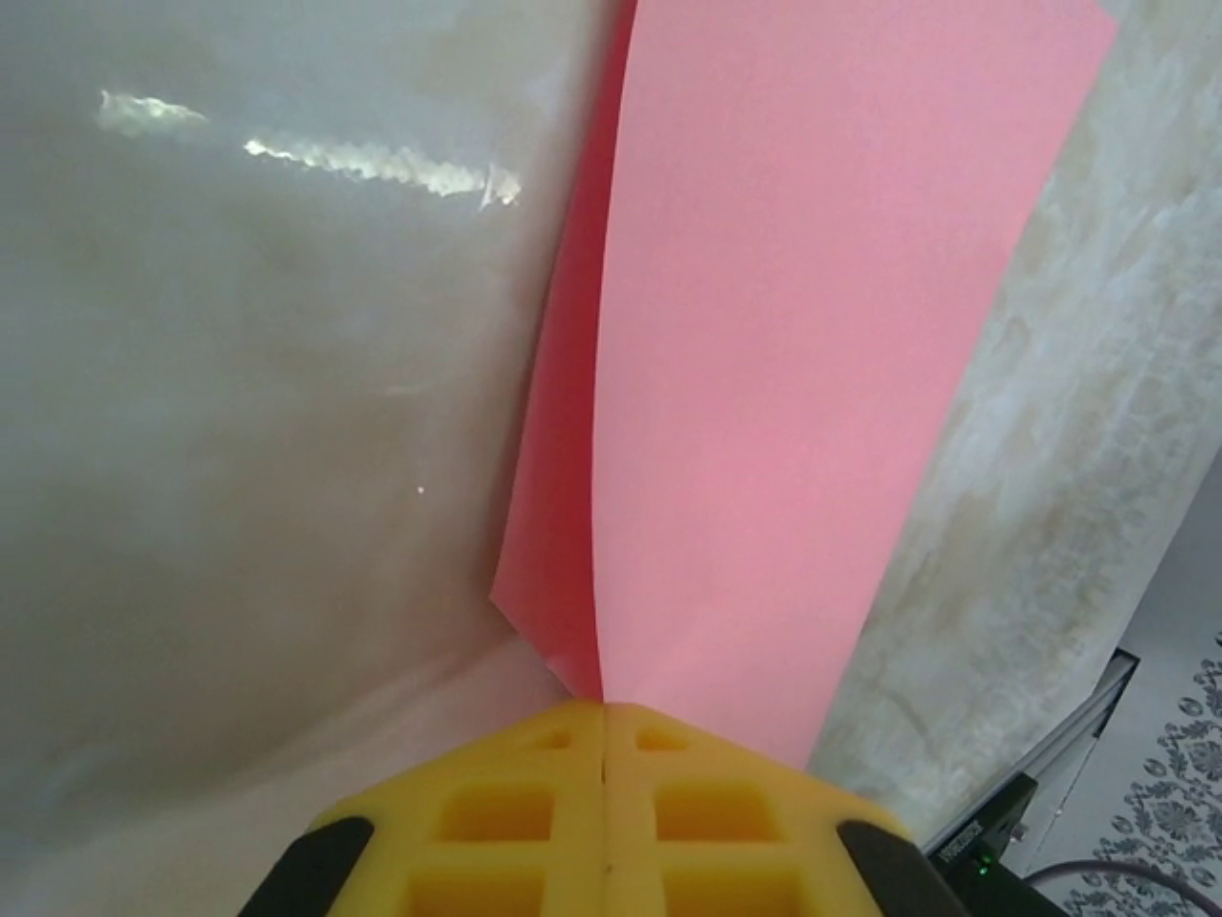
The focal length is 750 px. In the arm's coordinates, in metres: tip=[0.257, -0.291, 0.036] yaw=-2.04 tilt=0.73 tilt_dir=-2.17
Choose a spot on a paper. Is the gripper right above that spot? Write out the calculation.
Paper: at (833, 167)
Going straight down, the gripper lands at: (506, 647)
Gap right in the image ≈ 0.061 m
Gap up in the image ≈ 0.059 m
Image right, in the arm's axes = (cos(yaw), sin(yaw)) = (cos(-2.04), sin(-2.04)) = (-0.452, -0.892)
Image up, in the arm's axes = (-sin(yaw), cos(yaw)) = (0.892, -0.452)
Move = gap right × image right + gap up × image up = 0.061 × (-0.452, -0.892) + 0.059 × (0.892, -0.452) = (0.025, -0.081) m
Target = tip + move = (0.257, -0.291) + (0.025, -0.081) = (0.282, -0.372) m
Length of the move = √(0.025² + (-0.081)²) = 0.085 m
Lined up (within 0.02 m)? 0.085 ≥ 0.02, so no
